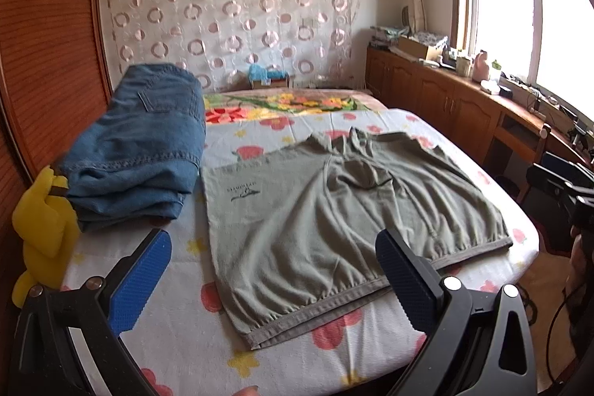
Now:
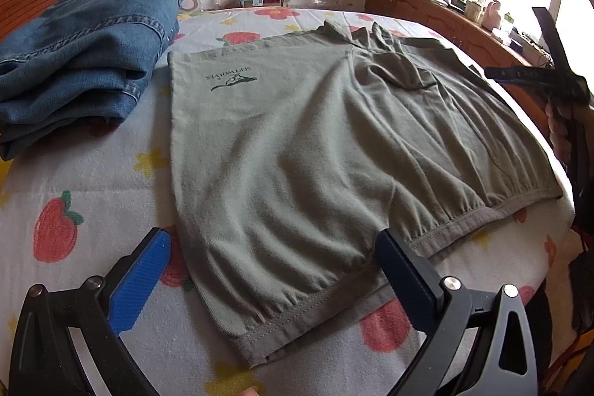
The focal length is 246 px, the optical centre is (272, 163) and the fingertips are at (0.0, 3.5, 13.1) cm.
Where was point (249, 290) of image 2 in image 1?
[252, 312]
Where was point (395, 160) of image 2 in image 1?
[341, 245]
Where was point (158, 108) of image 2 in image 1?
[197, 211]
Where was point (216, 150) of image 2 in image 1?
[236, 242]
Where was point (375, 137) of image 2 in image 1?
[331, 231]
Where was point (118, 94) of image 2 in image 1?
[172, 203]
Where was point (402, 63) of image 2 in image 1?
[364, 168]
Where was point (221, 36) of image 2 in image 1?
[235, 149]
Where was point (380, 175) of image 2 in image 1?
[331, 254]
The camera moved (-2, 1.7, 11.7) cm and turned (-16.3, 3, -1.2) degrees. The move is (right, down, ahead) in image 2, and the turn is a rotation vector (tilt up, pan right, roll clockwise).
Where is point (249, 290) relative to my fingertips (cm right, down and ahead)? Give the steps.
Match in image 1: (252, 312)
Lens distortion: too large to triangulate
Depth ≈ 9.5 cm
Right of the camera ≈ -1.0 cm
Down from the camera ≈ 5.5 cm
Offset = (right, down, depth) − fingertips = (-1.0, 5.5, 9.5) − (0.0, 3.5, 13.1) = (-1.0, 2.0, -3.6) cm
Between the fingers? maybe
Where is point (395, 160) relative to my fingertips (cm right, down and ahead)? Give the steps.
Match in image 1: (341, 245)
Lens distortion: small
Without the rotation = (341, 245) rotated by (16.3, -3, 1.2) degrees = (323, 173)
Disparity in x = 323 − 395 = -72 px
Pixels from centre = 323 − 272 = 51 px
Depth = (focal length × move right − pixels from centre × move ahead) ÷ disparity = (246 × (-2) − 51 × 11.7) ÷ (-72) = (-492 − 596.7) ÷ (-72) = -1088.7 ÷ (-72) = 15.1 cm
Right of the camera ≈ 8.3 cm
Down from the camera ≈ -0.2 cm
Offset = (right, down, depth) − fingertips = (8.3, -0.2, 15.1) − (0.0, 3.5, 13.1) = (8.3, -3.7, 2.0) cm
Between the fingers? no
